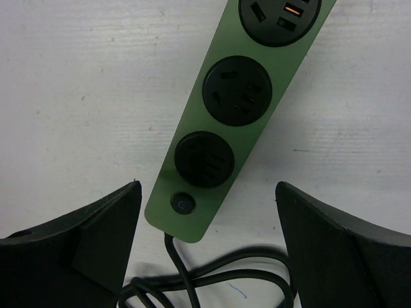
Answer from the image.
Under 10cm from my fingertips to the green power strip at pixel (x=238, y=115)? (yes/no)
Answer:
yes
